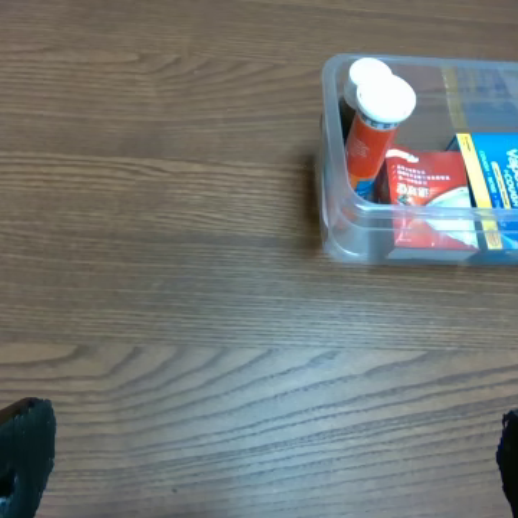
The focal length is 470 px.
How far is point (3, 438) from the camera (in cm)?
7.8
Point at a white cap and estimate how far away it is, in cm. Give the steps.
Location: (386, 98)
Endpoints: (357, 99), (416, 99)
Size in the image = 416 - 357 = 59 px
True size ≈ 3.4 cm
Distance = focal length · true size / size in the image = 470 · 3.4 / 59 = 27.1 cm
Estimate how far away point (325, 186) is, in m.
0.324
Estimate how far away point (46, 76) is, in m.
0.418
